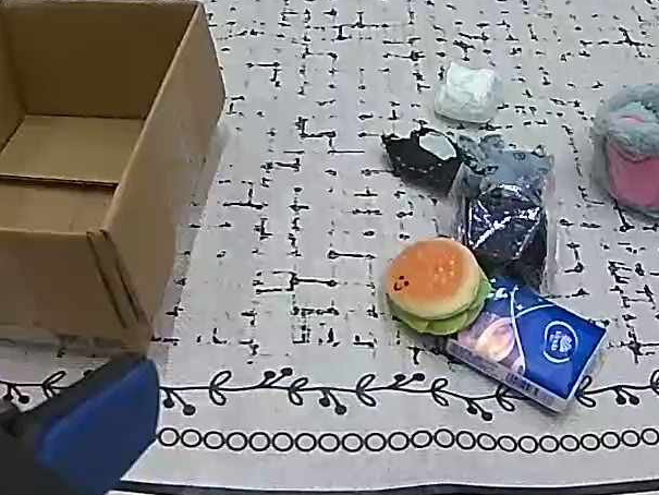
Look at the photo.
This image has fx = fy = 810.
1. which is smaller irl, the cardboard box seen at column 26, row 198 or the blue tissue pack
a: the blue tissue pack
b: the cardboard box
a
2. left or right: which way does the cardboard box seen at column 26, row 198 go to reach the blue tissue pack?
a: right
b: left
a
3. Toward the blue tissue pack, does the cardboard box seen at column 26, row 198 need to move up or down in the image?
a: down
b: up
a
